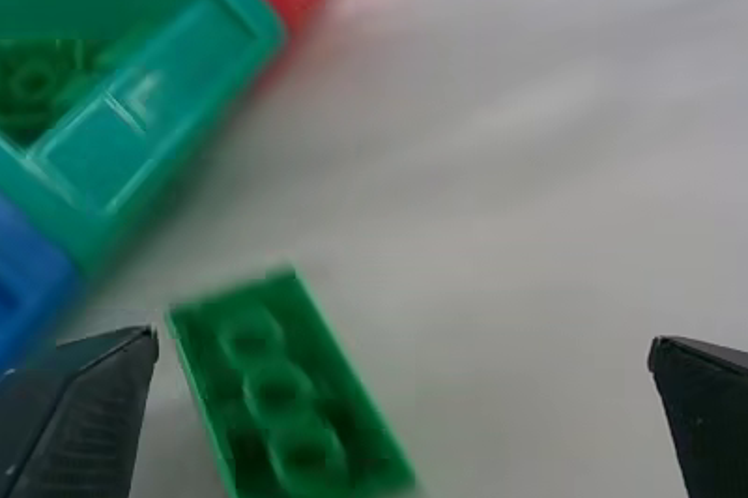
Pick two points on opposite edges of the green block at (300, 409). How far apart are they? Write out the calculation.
Actual size ≈ 3.2 cm
Edge pixels: (212, 442), (363, 386)
Size in the image = sqrt((363 - 212)^2 + (442 - 386)^2) = 161 px
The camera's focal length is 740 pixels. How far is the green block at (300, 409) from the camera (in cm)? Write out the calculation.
Distance = focal length * actual size / size in the image = 740 * 3.2 / 161 = 14.7 cm
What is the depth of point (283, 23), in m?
0.24
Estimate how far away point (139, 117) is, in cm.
19.7
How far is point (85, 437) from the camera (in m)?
0.07
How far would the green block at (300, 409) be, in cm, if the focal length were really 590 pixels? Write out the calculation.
Distance = focal length * actual size / size in the image = 590 * 3.2 / 161 = 11.7 cm
